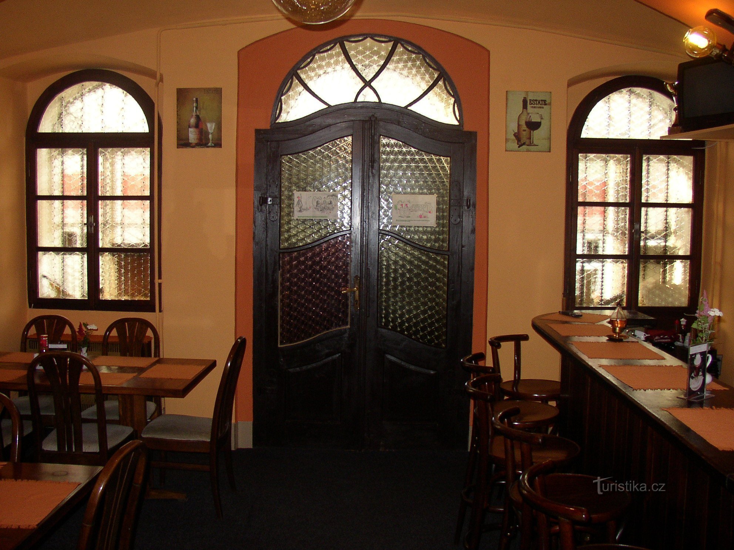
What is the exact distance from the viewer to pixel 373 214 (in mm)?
4168

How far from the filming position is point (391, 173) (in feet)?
13.7

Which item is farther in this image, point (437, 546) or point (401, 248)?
point (401, 248)

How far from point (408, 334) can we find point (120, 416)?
1938 millimetres

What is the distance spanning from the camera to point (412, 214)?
418 centimetres

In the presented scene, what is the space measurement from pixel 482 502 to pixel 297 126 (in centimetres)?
271

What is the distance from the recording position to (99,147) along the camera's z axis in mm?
4691

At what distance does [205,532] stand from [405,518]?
106cm

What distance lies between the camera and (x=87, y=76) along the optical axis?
4672mm

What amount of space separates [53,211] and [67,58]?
1.22 meters

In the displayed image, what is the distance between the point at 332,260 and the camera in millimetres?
4203

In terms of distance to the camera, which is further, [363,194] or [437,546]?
[363,194]

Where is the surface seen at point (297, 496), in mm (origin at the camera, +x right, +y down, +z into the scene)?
(-407, 1297, 3475)

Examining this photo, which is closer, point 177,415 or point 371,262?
point 177,415

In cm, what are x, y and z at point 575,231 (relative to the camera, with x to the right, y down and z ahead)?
(162, -33, 462)

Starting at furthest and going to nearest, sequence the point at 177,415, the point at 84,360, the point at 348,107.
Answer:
the point at 348,107
the point at 177,415
the point at 84,360

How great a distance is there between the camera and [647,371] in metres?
2.55

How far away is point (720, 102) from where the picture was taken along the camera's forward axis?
3305 mm

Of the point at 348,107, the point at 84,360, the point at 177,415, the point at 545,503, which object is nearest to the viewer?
the point at 545,503

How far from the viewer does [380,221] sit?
13.8ft

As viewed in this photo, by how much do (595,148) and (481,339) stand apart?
175cm

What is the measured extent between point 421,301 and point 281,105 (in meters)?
1.70

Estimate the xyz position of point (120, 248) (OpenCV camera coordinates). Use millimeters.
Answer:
(-1962, -210, 4727)
